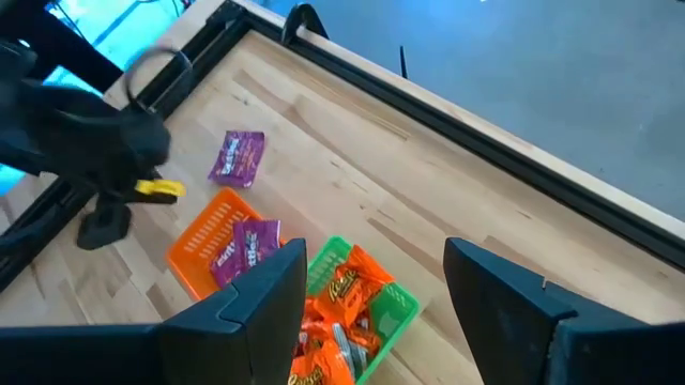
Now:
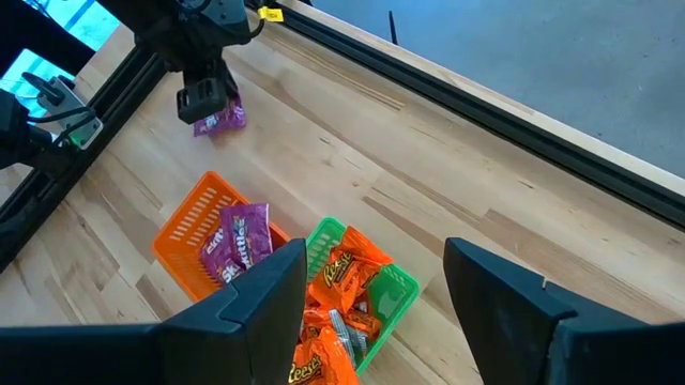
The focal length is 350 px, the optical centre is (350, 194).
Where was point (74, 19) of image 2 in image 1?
[101, 38]
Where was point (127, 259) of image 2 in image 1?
[140, 268]
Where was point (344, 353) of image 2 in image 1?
[344, 366]
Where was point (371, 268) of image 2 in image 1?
[374, 286]
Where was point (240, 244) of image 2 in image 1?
[250, 258]
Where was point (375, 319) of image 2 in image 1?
[375, 335]
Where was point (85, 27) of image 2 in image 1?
[110, 46]
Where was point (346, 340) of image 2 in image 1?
[347, 354]
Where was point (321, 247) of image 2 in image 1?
[327, 264]
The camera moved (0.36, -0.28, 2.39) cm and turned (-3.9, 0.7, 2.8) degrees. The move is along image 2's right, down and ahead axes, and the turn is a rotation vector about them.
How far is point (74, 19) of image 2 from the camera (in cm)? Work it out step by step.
Same point in image 1: (101, 38)
Lens distortion: small
With the camera's turn undone = (101, 38) rotated by (3.9, -0.7, -2.8) degrees = (78, 20)
Disparity in x = 78 - 74 = 4 px, too small to triangulate
Estimated depth: about 219.9 cm
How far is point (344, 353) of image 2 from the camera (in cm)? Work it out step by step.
Same point in image 1: (344, 366)
Lens distortion: small
With the camera's turn undone = (344, 366) rotated by (3.9, -0.7, -2.8) degrees = (348, 338)
Disparity in y = 338 - 353 = -15 px
Pixels from centre = 338 - 194 = 144 px
Depth = (focal length * move down - pixels from centre * move ahead) / disparity = (350 * (-0.28) - 144 * 2.39) / (-15) = (-98 - 344.16) / (-15) = -442.16 / (-15) = 29.5 cm
